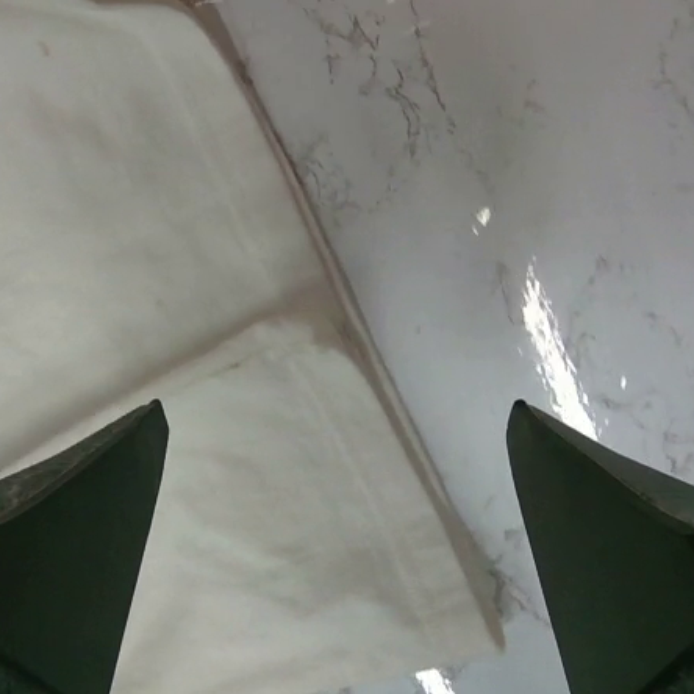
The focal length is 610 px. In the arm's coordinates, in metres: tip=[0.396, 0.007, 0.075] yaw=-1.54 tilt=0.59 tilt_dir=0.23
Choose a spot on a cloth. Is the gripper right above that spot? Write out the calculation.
Cloth: at (80, 241)
Spot straight below the gripper: (360, 343)
Offset right in the picture ≈ -0.098 m
Offset up in the picture ≈ 0.034 m
Picture right, in the arm's axes = (cos(yaw), sin(yaw)) = (cos(-1.54), sin(-1.54)) = (0.031, -1.000)
Picture up, in the arm's axes = (-sin(yaw), cos(yaw)) = (1.000, 0.031)
Move = offset right · picture right + offset up · picture up = -0.098 · (0.031, -1.000) + 0.034 · (1.000, 0.031) = (0.031, 0.099) m
Goal = tip + move = (0.396, 0.007) + (0.031, 0.099) = (0.427, 0.106) m
Distance to move = √(0.031² + 0.099²) = 0.104 m
Lined up (within 0.02 m)? 0.104 ≥ 0.02, so no
